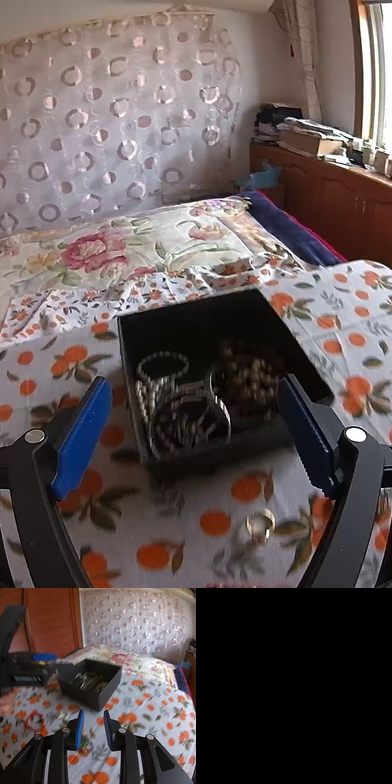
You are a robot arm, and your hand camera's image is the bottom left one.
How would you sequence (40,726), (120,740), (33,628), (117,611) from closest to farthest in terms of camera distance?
1. (120,740)
2. (40,726)
3. (33,628)
4. (117,611)

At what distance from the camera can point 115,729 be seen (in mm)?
82

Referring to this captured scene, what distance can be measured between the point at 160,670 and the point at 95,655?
818mm

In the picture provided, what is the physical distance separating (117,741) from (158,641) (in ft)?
6.925

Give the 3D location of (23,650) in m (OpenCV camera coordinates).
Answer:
(-0.713, -0.360, 0.637)

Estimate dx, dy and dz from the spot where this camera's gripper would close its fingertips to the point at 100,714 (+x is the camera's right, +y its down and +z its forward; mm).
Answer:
(10, 22, 71)

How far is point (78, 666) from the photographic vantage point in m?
0.279

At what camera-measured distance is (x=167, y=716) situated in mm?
176

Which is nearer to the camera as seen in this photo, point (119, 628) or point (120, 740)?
point (120, 740)

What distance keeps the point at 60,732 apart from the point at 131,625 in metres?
2.100

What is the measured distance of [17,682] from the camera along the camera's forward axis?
77mm

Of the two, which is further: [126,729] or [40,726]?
[40,726]

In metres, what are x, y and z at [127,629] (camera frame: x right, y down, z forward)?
(0.634, -1.208, 1.633)

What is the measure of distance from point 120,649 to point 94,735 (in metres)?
1.378

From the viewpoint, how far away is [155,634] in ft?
4.605

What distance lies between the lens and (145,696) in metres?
0.234

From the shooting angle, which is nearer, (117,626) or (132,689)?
(132,689)

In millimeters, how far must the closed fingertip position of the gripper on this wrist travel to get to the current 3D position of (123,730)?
57

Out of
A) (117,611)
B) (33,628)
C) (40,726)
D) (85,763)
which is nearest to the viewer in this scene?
(85,763)

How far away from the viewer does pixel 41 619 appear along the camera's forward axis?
64.5cm

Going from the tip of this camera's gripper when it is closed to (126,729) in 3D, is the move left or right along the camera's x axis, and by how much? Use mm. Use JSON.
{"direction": "right", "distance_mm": 32}

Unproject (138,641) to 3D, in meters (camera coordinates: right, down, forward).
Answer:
(0.868, -0.963, 1.690)

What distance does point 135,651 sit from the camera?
185.1 centimetres

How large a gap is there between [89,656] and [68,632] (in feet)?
1.567

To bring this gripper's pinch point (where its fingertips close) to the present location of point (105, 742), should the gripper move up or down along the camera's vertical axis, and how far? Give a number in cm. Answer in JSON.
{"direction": "down", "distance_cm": 6.3}

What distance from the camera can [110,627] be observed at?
1.769m

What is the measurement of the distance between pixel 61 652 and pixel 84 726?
3.760ft
